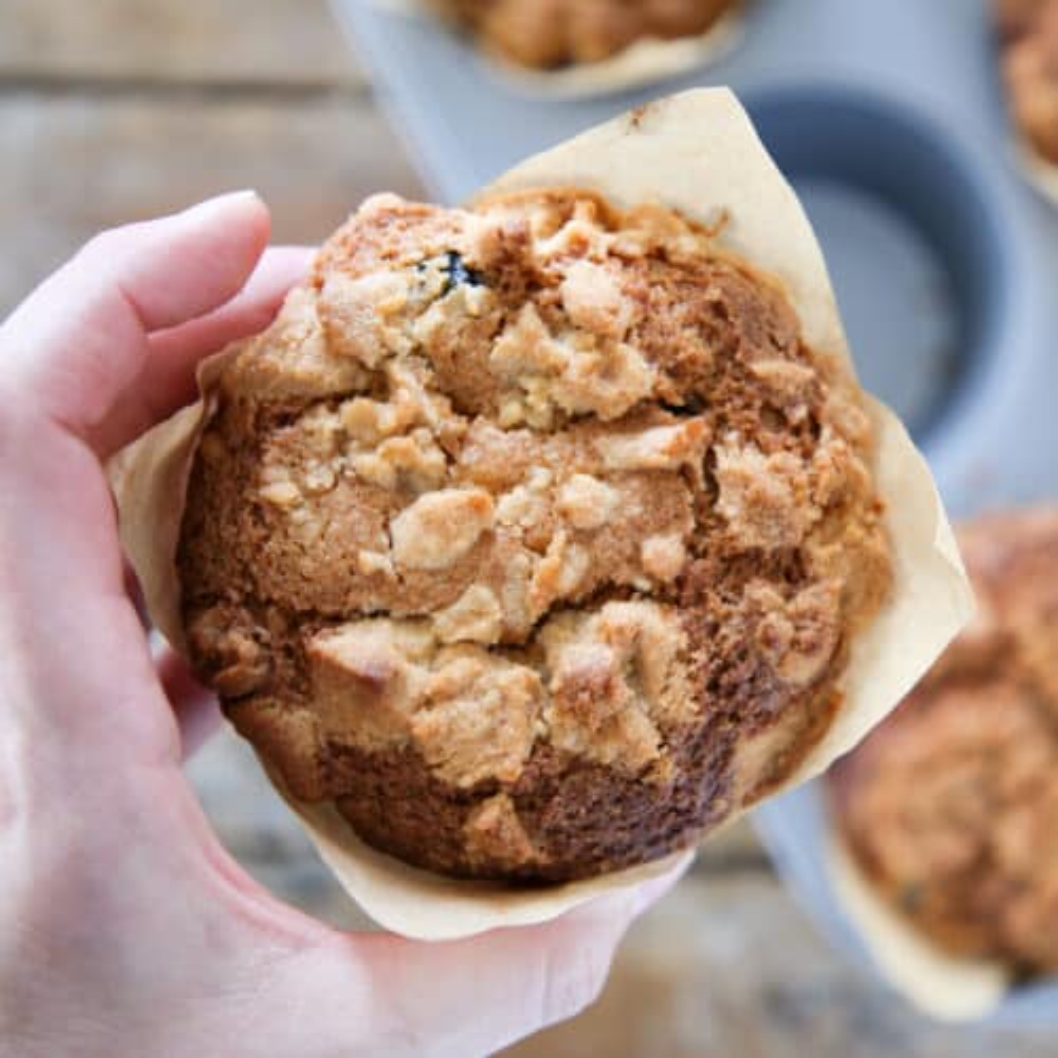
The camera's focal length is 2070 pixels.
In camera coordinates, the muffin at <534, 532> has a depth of 23.2 cm.
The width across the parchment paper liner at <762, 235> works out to 9.6 cm.
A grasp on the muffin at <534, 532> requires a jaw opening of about 8.0 cm.
